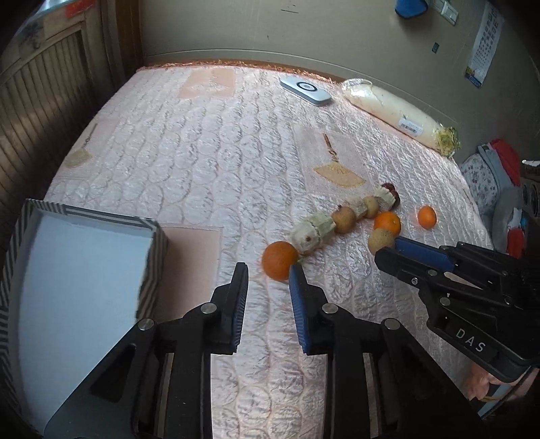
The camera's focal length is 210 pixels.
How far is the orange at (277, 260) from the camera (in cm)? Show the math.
True size ≈ 3.3 cm
Edge pixels: (269, 277), (287, 242)
Size in the image = √((287 − 269)² + (277 − 242)²) = 39 px
Depth = focal length × true size ÷ size in the image = 210 × 3.3 ÷ 39 = 17.8 cm
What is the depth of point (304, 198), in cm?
22.8
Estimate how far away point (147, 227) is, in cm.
15.7
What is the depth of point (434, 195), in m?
0.283
